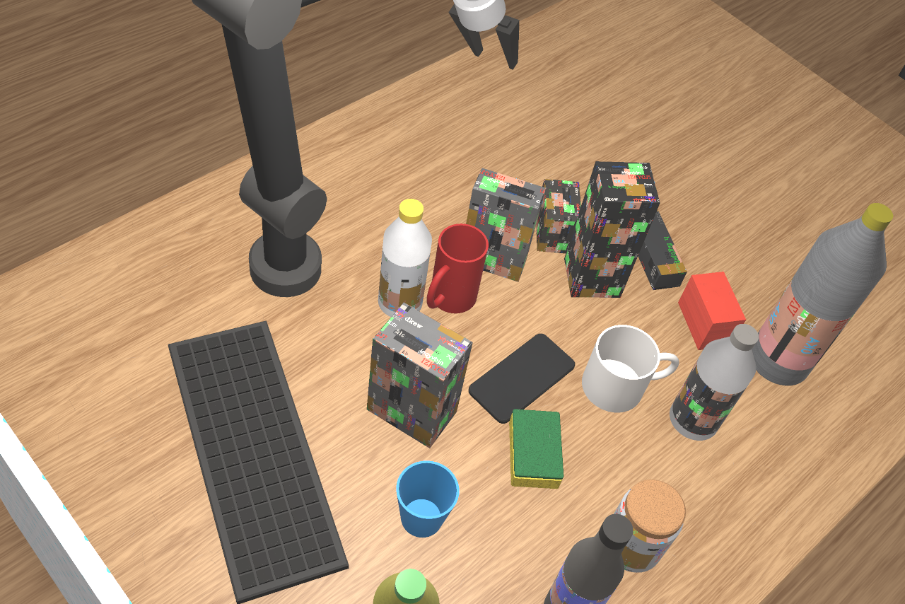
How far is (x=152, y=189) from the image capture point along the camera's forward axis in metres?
2.25

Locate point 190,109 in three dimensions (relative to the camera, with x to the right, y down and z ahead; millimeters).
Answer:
(-636, -466, 2414)

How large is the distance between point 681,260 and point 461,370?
0.43 metres

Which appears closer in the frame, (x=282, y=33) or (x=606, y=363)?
(x=282, y=33)

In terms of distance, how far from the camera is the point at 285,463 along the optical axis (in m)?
1.20

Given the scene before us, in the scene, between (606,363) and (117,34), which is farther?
(117,34)

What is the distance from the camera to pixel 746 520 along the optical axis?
124.4cm

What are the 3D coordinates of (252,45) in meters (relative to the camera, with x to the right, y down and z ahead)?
(-0.197, -0.252, 0.979)

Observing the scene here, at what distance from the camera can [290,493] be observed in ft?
3.87

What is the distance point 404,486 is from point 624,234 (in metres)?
0.44

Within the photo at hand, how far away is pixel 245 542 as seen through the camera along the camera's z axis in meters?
1.14

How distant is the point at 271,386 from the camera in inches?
49.79

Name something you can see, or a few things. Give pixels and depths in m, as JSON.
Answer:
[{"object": "bottle", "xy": [404, 259], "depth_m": 1.263}, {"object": "box", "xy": [558, 215], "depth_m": 1.414}]

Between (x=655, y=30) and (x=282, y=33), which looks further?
(x=655, y=30)

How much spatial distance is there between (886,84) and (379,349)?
2183mm

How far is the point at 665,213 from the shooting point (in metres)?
1.54

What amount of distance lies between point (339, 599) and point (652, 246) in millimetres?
674

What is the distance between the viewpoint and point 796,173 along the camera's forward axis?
64.12 inches
